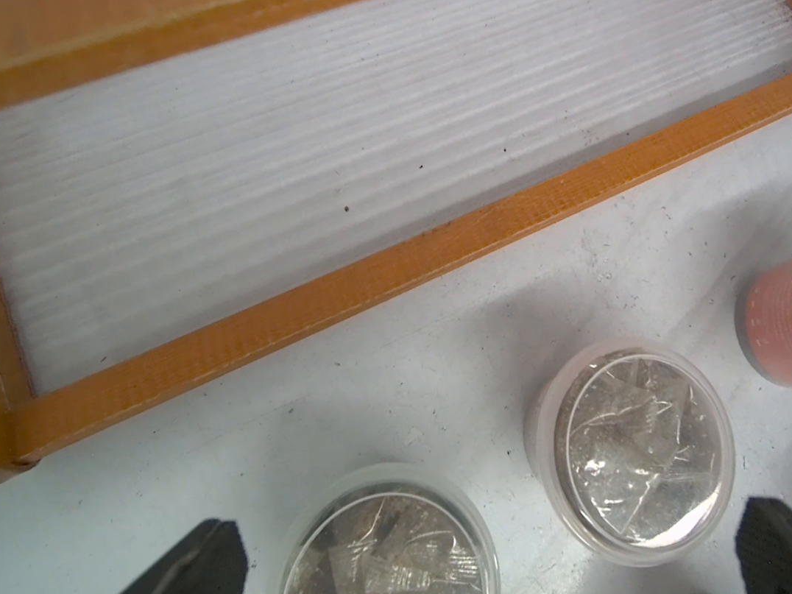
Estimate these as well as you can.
Q1. Along the viewing direction, how far away is the white-lidded jar at (631, 453)? Roughly is fine. Use a full sentence.
A1. From where the picture was taken, the white-lidded jar at (631, 453) is about 19 cm away.

Q2. Ignore everything else; how wide is the white-lidded jar at (631, 453)? Roughly is fine. Use a full sentence.
A2. Width-wise, the white-lidded jar at (631, 453) comes in at 8 cm.

